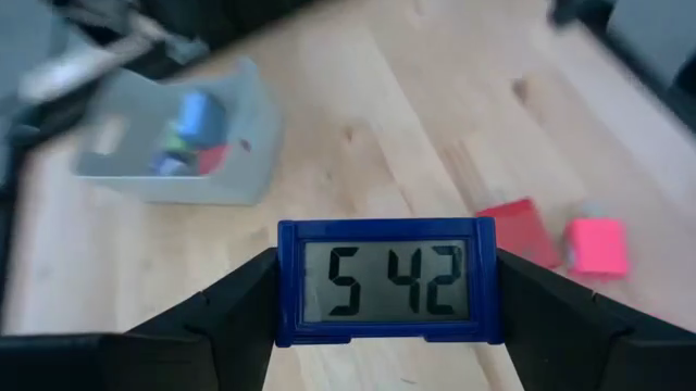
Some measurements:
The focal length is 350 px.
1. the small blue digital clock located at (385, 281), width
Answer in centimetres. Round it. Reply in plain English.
From the image, the width of the small blue digital clock located at (385, 281) is estimated at 3 centimetres.
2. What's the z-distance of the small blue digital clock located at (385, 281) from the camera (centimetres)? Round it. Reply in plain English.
The camera sees the small blue digital clock located at (385, 281) at a depth of 9 centimetres.
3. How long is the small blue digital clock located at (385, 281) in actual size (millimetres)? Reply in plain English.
Physically, the small blue digital clock located at (385, 281) is about 58 millimetres in length.
